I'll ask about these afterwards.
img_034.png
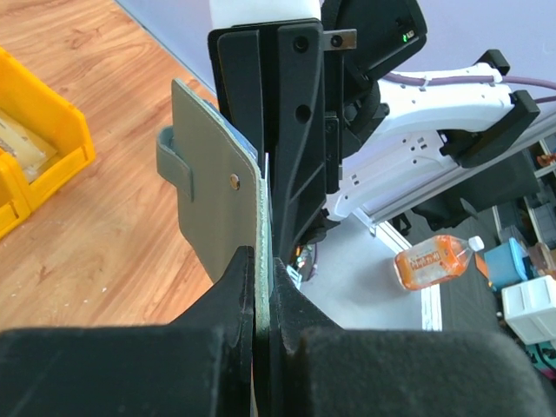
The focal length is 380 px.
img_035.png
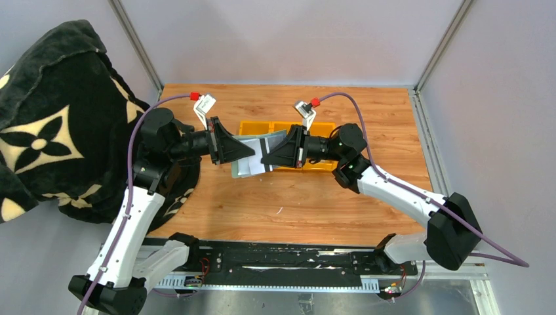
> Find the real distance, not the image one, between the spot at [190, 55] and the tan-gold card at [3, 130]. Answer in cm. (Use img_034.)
45.2 centimeters
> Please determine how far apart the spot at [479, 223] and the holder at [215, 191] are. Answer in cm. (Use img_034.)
482.8 centimeters
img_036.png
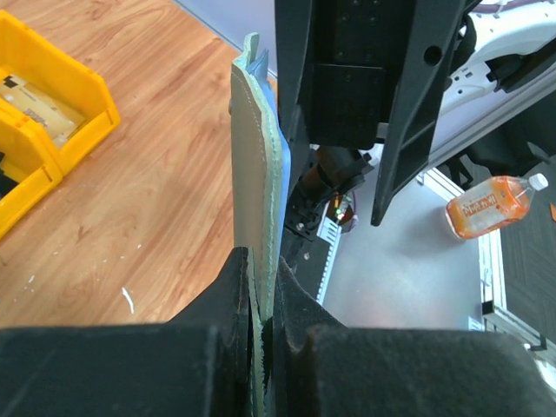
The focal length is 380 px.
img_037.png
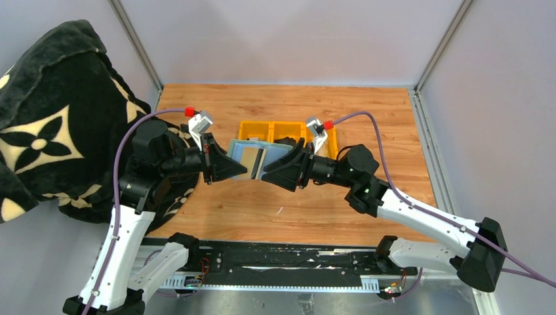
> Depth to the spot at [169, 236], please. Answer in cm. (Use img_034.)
55.7 centimeters
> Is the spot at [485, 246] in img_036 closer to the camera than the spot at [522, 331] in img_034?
yes
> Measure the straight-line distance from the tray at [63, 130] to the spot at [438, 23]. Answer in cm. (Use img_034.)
64.2 centimeters
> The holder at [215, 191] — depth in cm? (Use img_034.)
16.7 centimeters
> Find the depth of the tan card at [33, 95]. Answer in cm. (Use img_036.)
48.4 centimeters
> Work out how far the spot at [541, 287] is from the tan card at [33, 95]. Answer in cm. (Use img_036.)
327.3 centimeters
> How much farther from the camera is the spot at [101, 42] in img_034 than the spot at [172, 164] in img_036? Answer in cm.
8.5 centimeters
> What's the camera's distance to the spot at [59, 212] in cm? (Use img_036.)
44.6 centimeters
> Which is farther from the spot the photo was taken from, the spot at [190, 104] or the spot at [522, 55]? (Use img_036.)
the spot at [190, 104]
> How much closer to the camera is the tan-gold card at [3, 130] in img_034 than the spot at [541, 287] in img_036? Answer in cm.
230.8 centimeters
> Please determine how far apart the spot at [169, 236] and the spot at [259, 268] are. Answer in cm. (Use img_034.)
47.5 centimeters
